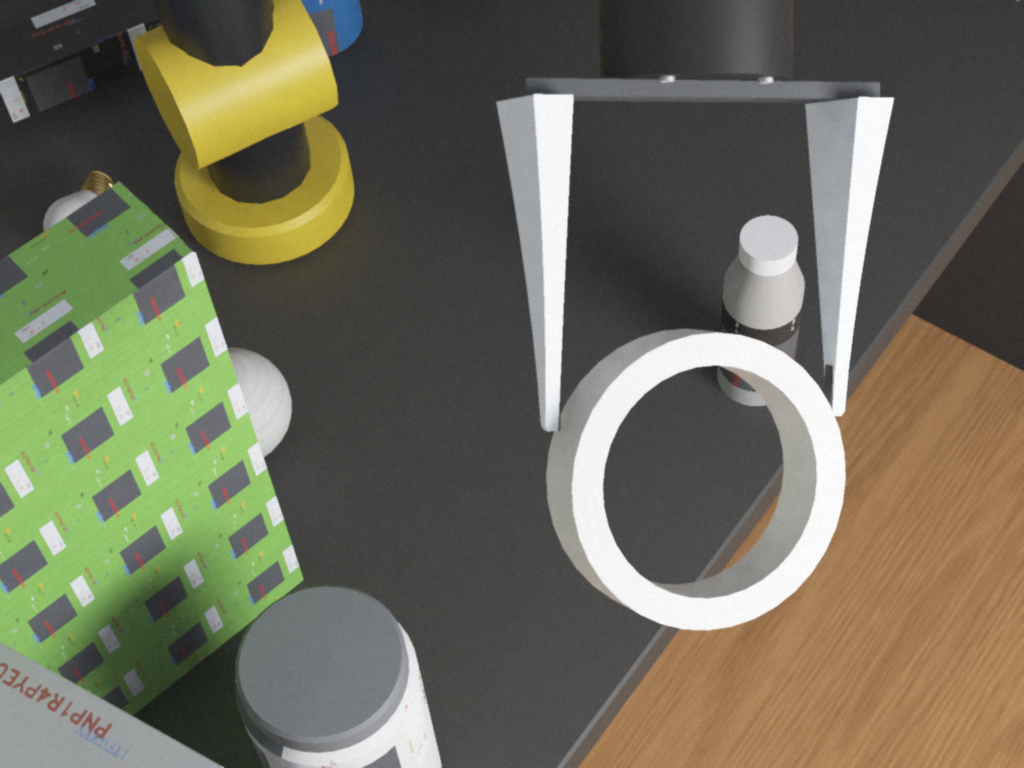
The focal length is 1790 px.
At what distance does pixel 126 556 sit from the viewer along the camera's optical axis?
0.844 meters

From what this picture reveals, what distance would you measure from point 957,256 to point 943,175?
0.611 metres

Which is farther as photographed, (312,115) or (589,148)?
(589,148)

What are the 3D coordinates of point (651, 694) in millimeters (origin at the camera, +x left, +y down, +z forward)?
(-125, 278, 1604)

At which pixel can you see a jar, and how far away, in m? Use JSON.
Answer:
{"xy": [333, 685], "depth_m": 0.787}

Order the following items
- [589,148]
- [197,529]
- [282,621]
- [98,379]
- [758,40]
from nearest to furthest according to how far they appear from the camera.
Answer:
[758,40], [98,379], [282,621], [197,529], [589,148]

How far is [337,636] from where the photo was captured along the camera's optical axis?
0.800 metres

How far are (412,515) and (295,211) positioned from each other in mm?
209

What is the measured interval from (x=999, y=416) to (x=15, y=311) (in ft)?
4.015

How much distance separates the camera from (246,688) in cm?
78.8

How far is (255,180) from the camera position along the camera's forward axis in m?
1.069

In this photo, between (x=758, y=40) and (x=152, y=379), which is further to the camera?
(x=152, y=379)

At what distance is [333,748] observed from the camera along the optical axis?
781 millimetres

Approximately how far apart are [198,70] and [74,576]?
0.313 meters

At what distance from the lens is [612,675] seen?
942mm

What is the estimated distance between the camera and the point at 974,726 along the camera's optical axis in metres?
1.571

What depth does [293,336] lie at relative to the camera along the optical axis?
3.525 feet

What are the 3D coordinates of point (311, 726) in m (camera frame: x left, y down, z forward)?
(0.087, 0.149, 0.777)
